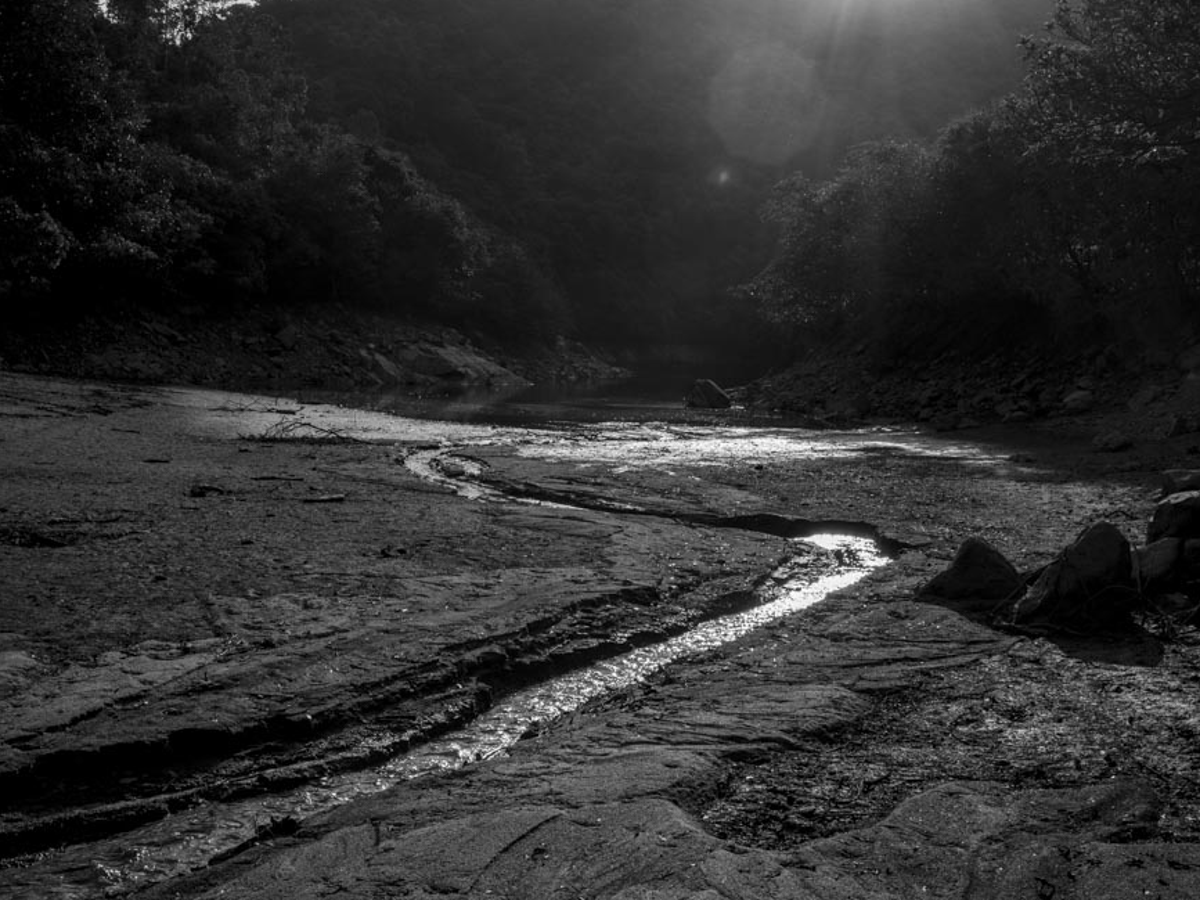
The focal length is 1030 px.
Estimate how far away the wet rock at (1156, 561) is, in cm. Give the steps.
Edge pixels: (1160, 539), (1159, 590)
Real span ≈ 25.0 cm
Apparent span = sqrt((1160 - 1159)^2 + (590 - 539)^2) = 51 px
Distance = focal length * real span / apparent span = 1030 * 25.0 / 51 = 504.9 cm
